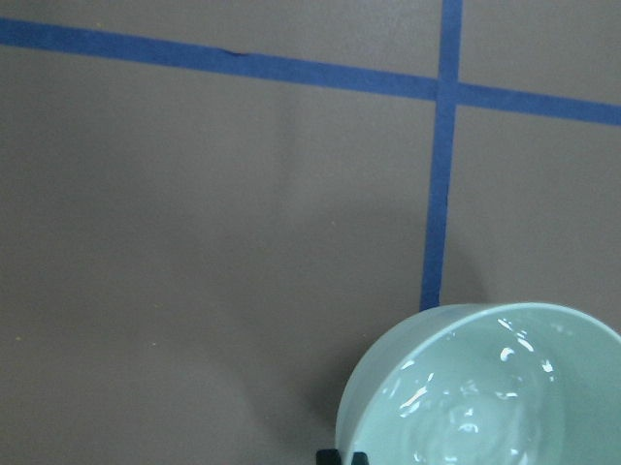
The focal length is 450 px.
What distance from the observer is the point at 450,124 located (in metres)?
0.21

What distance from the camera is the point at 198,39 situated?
0.601ft

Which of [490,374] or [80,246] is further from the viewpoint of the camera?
[490,374]

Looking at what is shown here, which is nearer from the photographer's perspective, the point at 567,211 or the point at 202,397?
the point at 202,397

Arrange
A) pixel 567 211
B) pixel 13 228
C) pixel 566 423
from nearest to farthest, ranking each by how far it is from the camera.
pixel 13 228 < pixel 566 423 < pixel 567 211

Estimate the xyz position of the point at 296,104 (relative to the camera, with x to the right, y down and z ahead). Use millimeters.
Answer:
(-6, -56, 192)

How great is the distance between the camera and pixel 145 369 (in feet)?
0.62

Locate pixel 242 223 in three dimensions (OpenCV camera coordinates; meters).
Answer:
(-0.029, -0.005, 0.191)

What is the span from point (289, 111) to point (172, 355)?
4.50 inches

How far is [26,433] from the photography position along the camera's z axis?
7.13 inches

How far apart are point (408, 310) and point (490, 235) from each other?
0.05 meters

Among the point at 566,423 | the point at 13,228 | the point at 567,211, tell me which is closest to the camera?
the point at 13,228

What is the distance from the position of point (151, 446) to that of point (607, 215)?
0.785ft

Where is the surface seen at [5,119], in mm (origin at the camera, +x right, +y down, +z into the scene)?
(-118, -44, 173)

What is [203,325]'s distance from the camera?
0.19 meters

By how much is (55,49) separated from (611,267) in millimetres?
271

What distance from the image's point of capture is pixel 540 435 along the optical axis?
204mm

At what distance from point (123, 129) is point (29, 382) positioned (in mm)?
109

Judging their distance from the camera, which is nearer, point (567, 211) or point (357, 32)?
point (357, 32)

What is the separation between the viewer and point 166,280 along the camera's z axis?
0.19 meters

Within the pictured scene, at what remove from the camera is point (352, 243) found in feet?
0.66

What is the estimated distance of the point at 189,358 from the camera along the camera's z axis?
0.19m

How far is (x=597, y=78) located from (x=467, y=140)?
0.246 ft
